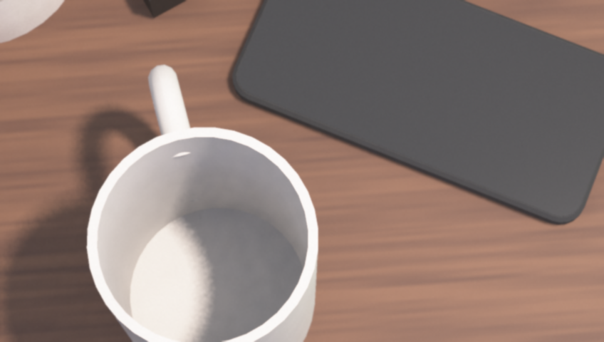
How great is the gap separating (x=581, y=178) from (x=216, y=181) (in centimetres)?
14.4

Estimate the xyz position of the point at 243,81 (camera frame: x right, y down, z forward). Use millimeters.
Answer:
(-23, -35, 621)

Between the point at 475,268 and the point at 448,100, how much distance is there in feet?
0.22

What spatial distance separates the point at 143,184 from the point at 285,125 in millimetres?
100

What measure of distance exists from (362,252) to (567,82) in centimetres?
10.4

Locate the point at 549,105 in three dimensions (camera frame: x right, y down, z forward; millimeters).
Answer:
(96, -25, 619)

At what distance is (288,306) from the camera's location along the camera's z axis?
49.9 centimetres

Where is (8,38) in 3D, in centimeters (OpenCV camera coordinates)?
(-11.6, -5.2, 63.1)

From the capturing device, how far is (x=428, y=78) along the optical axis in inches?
24.46

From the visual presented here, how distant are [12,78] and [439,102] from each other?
0.17m

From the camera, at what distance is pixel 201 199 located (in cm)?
59.7

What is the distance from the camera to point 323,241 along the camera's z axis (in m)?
0.61

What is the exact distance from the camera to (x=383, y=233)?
24.19 inches

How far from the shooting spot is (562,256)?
612 millimetres

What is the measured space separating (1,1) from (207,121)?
0.09 m

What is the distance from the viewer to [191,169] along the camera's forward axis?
552 millimetres

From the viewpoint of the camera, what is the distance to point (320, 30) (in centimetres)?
62.6

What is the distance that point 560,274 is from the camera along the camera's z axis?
0.61 meters
